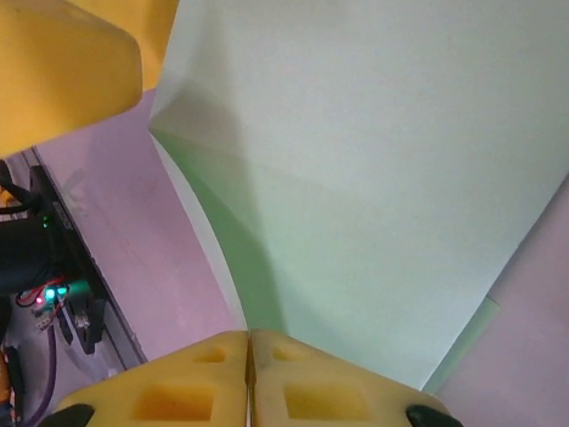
Depth reading at the surface at (23, 114) in centimeters?

Maybe 8.2 cm.

What is the distance between the camera and the surface at (469, 274) in centimeters?

Maybe 11.4 cm.

Compute the depth of the surface at (404, 302) in camera coordinates. [centimeters]

About 12.6 cm from the camera.

Checking: how far is the surface at (529, 95) from my camera right now in centimeters?

It's 9.7 cm away.

The surface at (134, 254) or the surface at (184, 304): which one is nearer the camera?

The surface at (184, 304) is in front.

what depth is the surface at (446, 206) at
[centimeters]

11.3 cm.

what is distance between the surface at (23, 114) and the surface at (184, 304)
[centimeters]

Roughly 16.8 cm.

